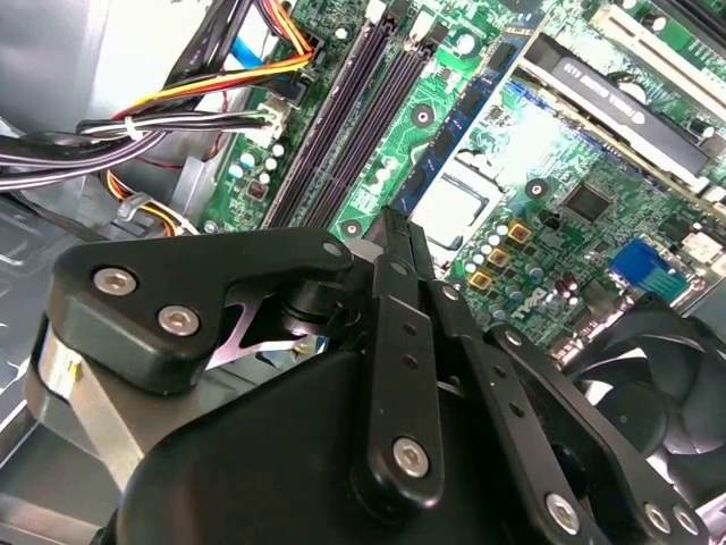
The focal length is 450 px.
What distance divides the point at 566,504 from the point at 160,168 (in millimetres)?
270

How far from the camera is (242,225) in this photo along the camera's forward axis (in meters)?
0.270

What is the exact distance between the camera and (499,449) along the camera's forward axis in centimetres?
7.5

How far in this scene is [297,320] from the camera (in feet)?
0.358

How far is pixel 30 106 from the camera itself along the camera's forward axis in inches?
10.07

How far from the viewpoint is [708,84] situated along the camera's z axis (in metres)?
0.205

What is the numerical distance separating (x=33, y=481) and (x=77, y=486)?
19 mm

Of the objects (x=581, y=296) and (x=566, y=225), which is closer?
(x=566, y=225)

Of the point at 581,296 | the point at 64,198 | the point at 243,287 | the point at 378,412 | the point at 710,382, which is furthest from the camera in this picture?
the point at 581,296

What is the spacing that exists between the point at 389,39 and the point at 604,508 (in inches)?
7.94

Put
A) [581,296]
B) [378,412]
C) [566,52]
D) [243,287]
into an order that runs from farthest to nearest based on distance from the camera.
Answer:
[581,296], [566,52], [243,287], [378,412]

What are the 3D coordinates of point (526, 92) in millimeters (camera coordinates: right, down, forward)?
(82, -88, 221)

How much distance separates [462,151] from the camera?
237mm

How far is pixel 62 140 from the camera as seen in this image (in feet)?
0.606

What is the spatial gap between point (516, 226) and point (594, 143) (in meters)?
0.057

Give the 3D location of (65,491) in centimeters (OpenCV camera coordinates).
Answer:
(-14.6, 10.9, 21.9)

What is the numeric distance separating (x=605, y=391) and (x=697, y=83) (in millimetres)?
151

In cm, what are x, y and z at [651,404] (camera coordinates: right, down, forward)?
(12.5, 5.8, 19.1)

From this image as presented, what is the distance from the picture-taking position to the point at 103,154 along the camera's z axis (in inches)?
7.64

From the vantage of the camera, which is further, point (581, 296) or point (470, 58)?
point (581, 296)

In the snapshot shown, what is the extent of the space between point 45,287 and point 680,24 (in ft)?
0.982

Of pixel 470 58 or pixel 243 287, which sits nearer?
pixel 243 287

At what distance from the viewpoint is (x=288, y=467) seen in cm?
6.2
